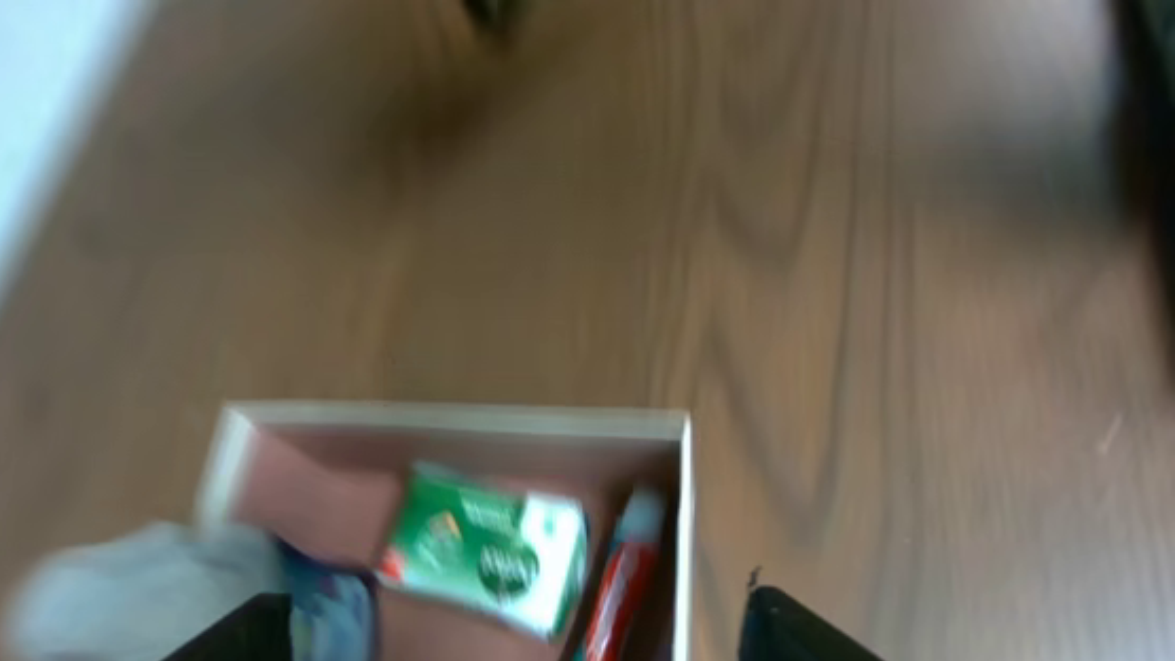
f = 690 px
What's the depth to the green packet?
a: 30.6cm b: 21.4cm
a
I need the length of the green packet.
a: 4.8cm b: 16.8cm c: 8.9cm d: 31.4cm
c
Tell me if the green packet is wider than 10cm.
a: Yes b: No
b
